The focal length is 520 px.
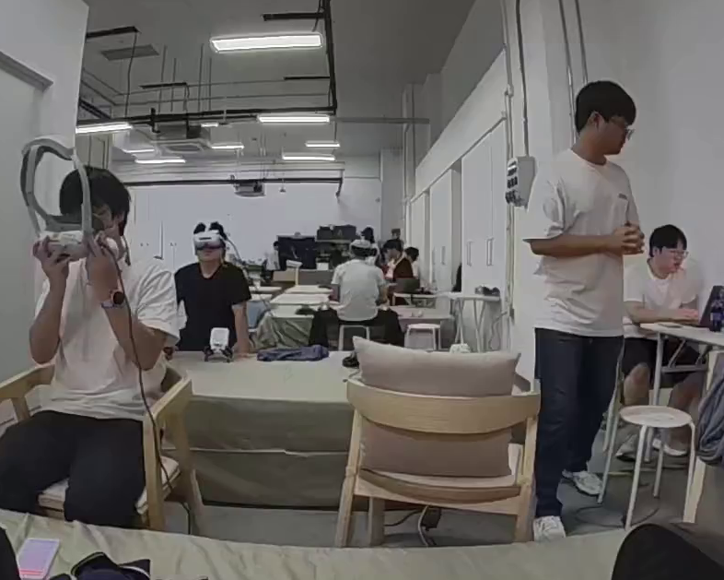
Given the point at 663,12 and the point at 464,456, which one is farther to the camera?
the point at 663,12

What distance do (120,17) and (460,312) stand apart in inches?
282.65

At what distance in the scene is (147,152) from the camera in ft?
24.881

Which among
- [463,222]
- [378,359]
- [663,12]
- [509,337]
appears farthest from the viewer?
[463,222]

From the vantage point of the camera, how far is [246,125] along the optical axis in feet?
25.081

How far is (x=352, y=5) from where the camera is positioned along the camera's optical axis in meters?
7.554

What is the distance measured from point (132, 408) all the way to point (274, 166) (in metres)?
6.754

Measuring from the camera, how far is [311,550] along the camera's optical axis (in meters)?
0.948

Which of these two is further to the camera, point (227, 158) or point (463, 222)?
point (227, 158)

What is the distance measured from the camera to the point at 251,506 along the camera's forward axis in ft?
6.612

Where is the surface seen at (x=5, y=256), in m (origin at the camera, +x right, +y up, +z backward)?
(-2.151, 0.197, -2.679)

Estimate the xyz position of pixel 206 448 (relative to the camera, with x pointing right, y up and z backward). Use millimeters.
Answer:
(-612, -638, -1971)

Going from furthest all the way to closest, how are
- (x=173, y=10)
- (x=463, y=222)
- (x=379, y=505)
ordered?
(x=173, y=10) → (x=463, y=222) → (x=379, y=505)

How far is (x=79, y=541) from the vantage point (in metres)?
0.873

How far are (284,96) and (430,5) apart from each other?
281.9cm

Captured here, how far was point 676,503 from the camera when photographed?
1.942 metres

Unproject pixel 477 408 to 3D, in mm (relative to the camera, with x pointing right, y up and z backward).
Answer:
(283, -287, -1237)

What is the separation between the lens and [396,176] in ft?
25.470

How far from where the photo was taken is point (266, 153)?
7.635 m

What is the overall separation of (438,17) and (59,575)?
867.9 centimetres

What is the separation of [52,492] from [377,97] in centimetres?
824.9

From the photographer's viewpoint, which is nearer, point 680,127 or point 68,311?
point 68,311

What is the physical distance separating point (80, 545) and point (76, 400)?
1.702 ft
